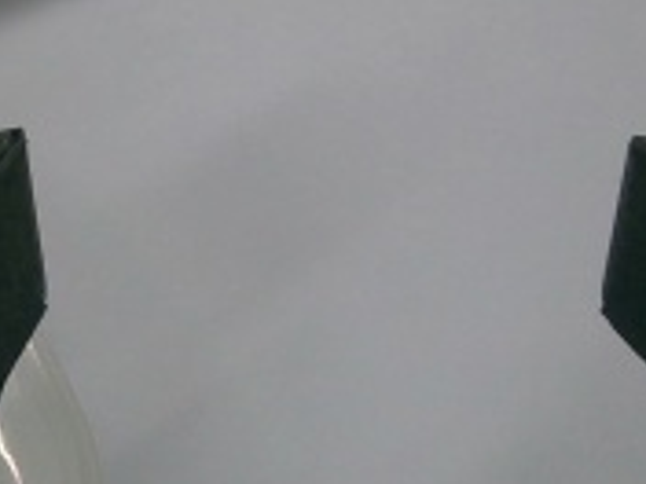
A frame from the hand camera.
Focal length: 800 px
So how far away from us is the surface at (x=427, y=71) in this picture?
Depth: 23.9 centimeters.
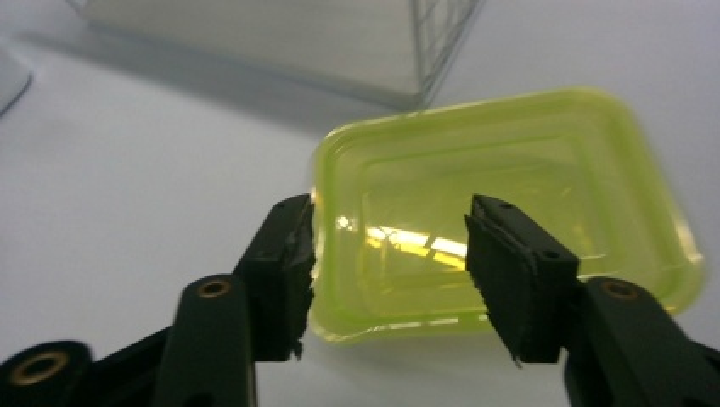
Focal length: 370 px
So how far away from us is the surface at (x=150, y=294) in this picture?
Depth: 24.1 centimeters.
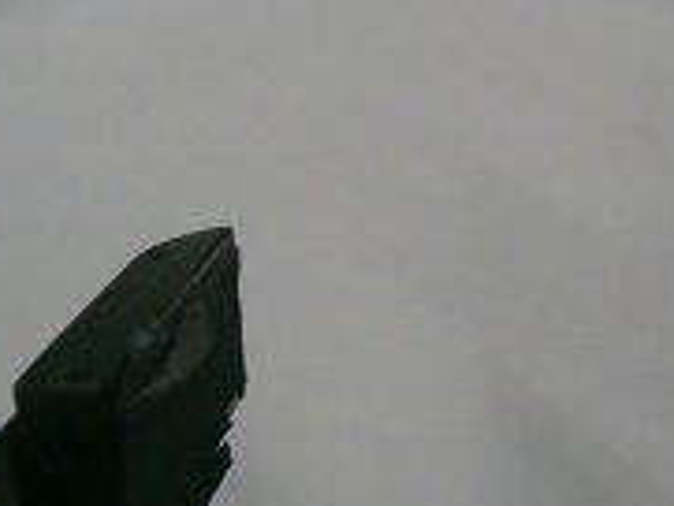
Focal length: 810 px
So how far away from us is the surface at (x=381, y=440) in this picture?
Depth: 19.4 centimeters.
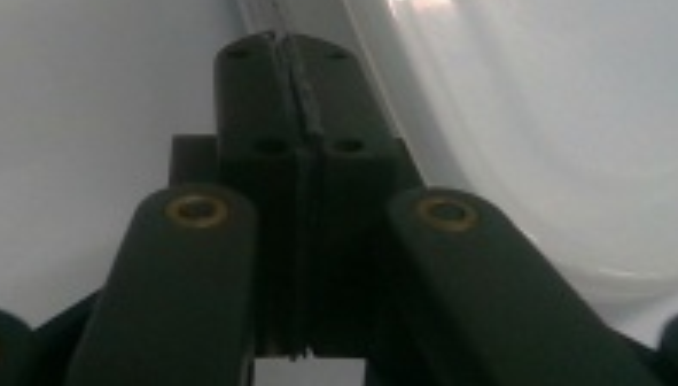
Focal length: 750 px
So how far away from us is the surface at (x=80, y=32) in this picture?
Depth: 14.1 centimeters.
